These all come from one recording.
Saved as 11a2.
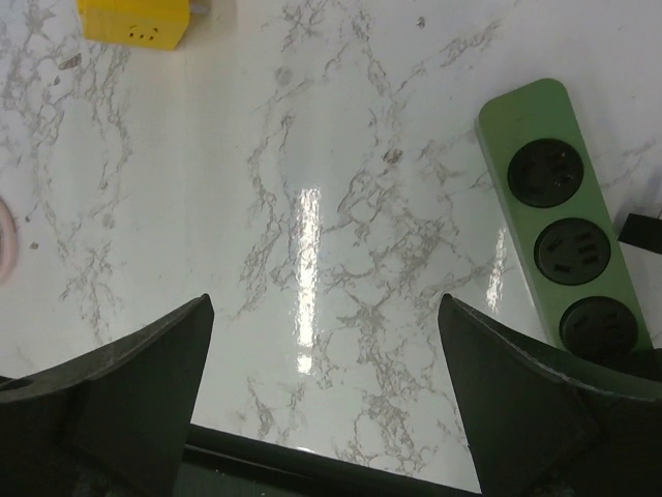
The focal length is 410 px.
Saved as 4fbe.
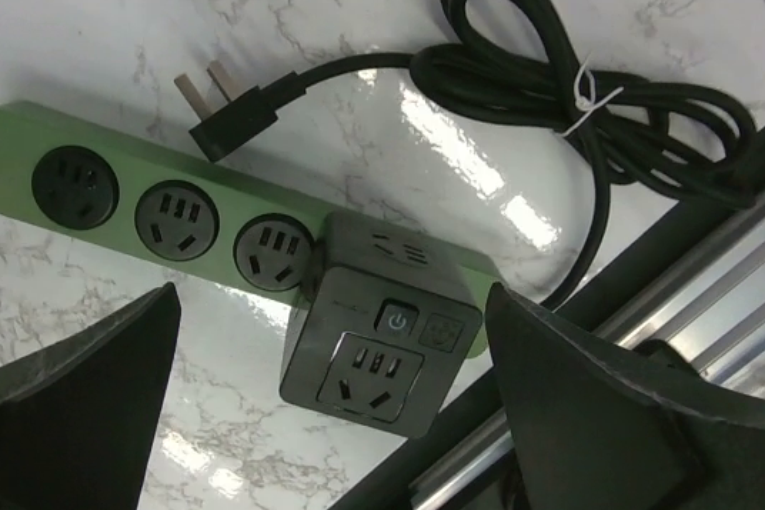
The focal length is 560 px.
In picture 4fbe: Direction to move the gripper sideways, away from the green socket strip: right.
